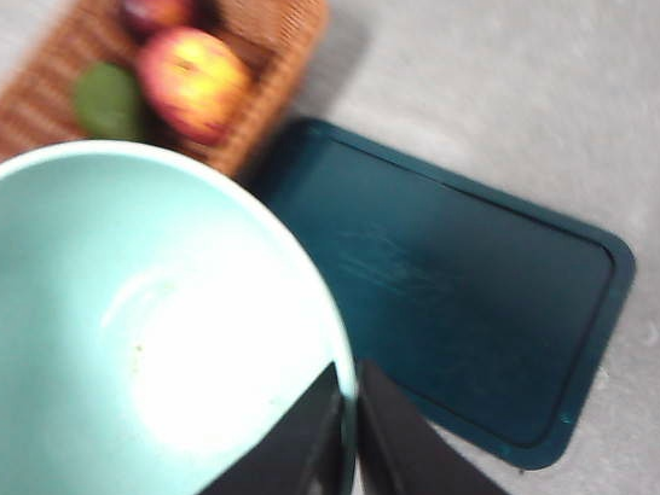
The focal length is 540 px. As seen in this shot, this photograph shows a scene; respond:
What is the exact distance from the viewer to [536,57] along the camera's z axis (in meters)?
0.410

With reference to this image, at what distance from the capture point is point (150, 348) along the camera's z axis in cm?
16.9

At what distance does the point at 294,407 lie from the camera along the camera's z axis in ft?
0.322

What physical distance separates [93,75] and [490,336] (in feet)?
1.086

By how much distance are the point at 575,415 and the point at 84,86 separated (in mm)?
395

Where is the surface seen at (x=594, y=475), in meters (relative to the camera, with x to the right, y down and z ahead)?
(0.154, 0.133, 0.314)

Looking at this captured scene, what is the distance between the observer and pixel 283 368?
15.8cm

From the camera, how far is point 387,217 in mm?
386

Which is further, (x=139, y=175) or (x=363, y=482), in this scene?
(x=139, y=175)

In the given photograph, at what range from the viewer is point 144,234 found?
157mm

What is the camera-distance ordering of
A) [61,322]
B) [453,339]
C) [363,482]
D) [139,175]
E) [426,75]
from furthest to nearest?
[426,75] → [453,339] → [61,322] → [139,175] → [363,482]

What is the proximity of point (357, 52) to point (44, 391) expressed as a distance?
0.357 metres

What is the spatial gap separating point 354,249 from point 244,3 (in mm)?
215

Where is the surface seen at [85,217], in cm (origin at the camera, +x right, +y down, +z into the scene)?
(-6.6, -0.8, 15.0)

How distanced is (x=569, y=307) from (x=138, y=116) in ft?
1.077

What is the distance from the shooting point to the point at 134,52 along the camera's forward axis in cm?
45.4

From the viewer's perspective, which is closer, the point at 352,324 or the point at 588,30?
the point at 352,324

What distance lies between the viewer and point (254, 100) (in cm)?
36.1

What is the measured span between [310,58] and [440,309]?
0.231 metres

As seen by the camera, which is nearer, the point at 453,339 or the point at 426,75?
the point at 453,339

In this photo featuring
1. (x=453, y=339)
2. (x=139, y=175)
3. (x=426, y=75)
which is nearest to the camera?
(x=139, y=175)

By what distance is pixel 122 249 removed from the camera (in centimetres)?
16.0

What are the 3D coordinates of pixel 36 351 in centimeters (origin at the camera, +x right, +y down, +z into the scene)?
(-8.3, 3.0, 15.8)
